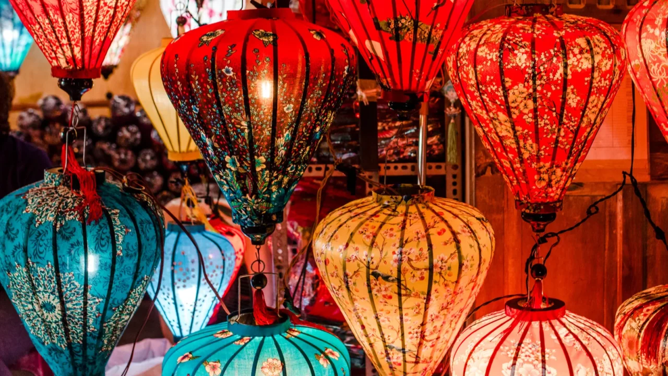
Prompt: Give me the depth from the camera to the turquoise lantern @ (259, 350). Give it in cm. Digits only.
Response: 175.8

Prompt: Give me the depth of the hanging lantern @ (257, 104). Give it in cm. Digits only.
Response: 170.7

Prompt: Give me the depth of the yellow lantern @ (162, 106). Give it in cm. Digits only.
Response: 231.2

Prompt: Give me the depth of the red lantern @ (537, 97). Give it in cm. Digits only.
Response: 177.9

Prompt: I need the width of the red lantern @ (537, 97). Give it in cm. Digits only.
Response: 27.0

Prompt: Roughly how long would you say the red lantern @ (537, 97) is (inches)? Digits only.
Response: 15.5

